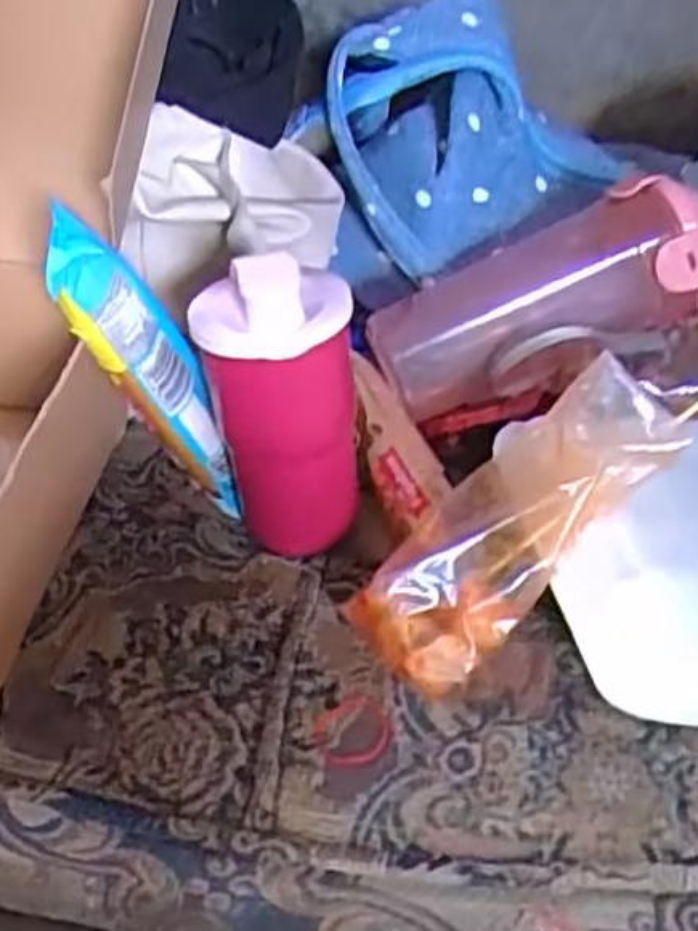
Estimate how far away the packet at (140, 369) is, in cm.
49.5
